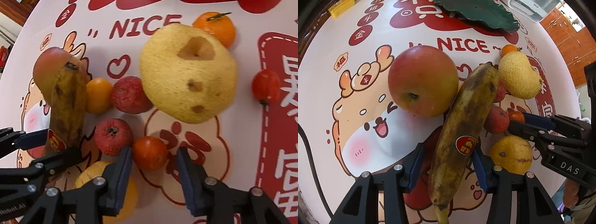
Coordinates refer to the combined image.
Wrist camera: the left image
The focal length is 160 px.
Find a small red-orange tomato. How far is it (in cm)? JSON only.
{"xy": [149, 152], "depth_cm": 11.2}
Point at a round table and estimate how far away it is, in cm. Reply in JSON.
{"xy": [244, 164], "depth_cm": 11.1}
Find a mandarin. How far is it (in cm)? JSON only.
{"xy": [216, 27], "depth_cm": 11.0}
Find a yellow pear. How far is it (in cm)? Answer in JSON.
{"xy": [187, 75], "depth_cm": 8.3}
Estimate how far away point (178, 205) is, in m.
0.120
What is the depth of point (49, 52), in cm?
13.1
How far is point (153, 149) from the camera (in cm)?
11.3
